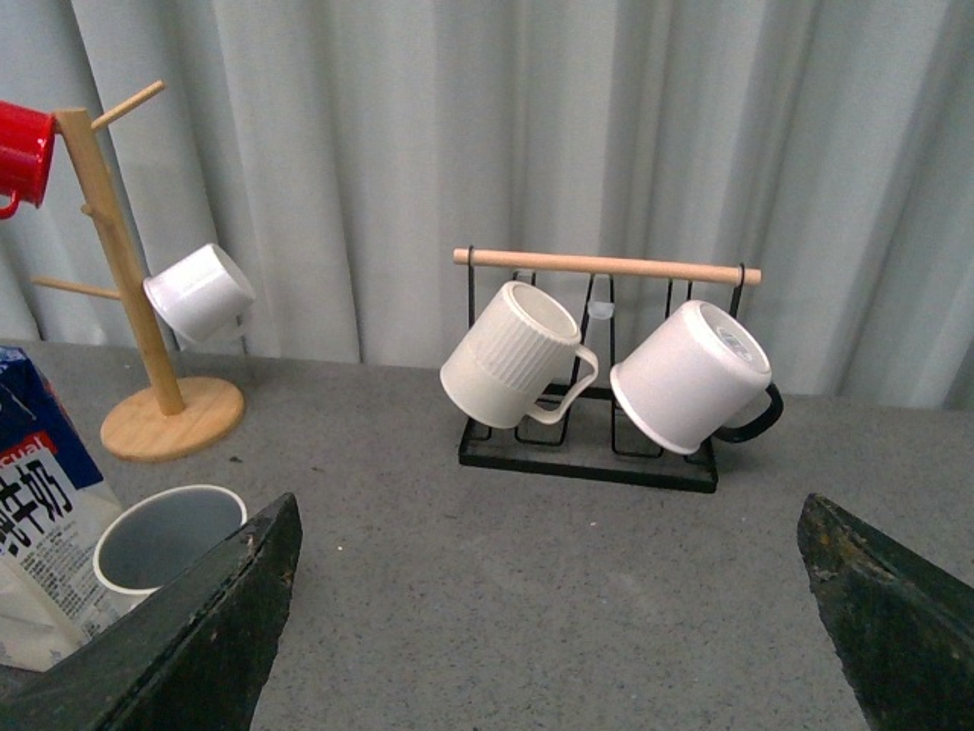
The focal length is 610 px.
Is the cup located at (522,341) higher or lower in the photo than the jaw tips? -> higher
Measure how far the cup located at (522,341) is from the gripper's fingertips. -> about 0.358 meters
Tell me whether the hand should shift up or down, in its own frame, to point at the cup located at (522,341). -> down
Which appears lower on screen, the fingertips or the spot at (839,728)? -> the spot at (839,728)
